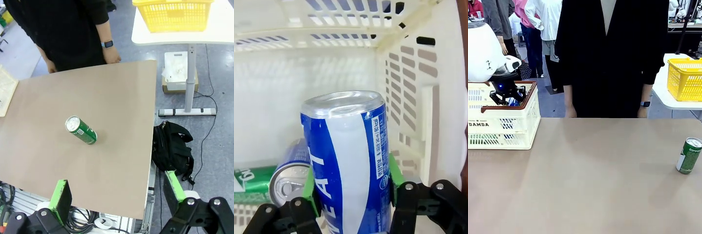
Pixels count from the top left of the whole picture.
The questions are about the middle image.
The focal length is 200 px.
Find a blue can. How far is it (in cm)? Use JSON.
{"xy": [347, 157], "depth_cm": 10.1}
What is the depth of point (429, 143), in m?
0.144
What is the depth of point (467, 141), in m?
0.097
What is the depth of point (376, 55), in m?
0.276
